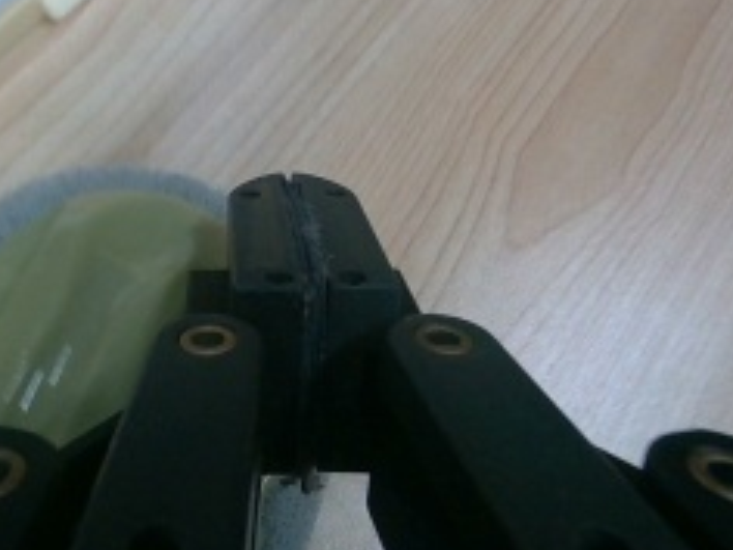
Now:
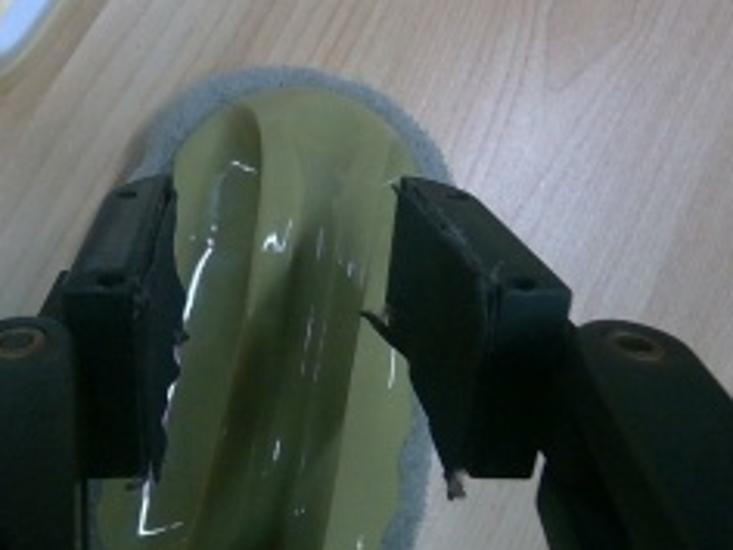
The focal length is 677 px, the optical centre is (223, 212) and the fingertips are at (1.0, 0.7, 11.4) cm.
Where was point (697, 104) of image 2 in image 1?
[705, 288]
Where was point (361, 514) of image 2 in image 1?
out of view
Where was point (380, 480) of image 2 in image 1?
out of view
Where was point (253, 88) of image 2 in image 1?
[104, 189]
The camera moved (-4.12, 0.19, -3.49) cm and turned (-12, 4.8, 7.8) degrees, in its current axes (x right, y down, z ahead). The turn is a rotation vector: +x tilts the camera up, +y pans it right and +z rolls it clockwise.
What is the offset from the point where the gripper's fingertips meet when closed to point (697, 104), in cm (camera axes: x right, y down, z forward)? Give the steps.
In image 1: (705, 288)
Lens distortion: small
Without the rotation = (705, 288) rotated by (12, -4.8, -7.8) degrees = (624, 86)
Disparity in x = 624 - 697 = -73 px
Pixels from centre = 624 - 223 = 401 px
Depth = (focal length * move right - pixels from centre * move ahead) / disparity = (677 * (-4.12) - 401 * (-3.49)) / (-73) = (-2789.24 - (-1399.49)) / (-73) = -1389.75 / (-73) = 19.0 cm
Right of the camera = (x - centre x) * depth / focal length = (697 - 223) * 19.0 / 677 = 13.3 cm
Down from the camera = (y - centre y) * depth / focal length = (104 - 212) * 19.0 / 677 = -3.0 cm
Offset = (right, down, depth) - fingertips = (13.3, -3.0, 19.0) - (1.0, 0.7, 11.4) = (12.3, -3.7, 7.6) cm
Would closing now pinch that exact spot? no
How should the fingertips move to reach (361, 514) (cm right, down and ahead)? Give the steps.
In image 1: out of view, so can't triangulate
Depth by eye: about 12.3 cm
Right of the camera = (x - centre x) * depth / focal length = (361 - 223) * 12.3 / 677 = 2.5 cm
Down from the camera = (y - centre y) * depth / focal length = (514 - 212) * 12.3 / 677 = 5.5 cm
Offset = (right, down, depth) - fingertips = (2.5, 5.5, 12.3) - (1.0, 0.7, 11.4) = (1.5, 4.8, 0.9) cm
Would closing now pinch that exact spot? no
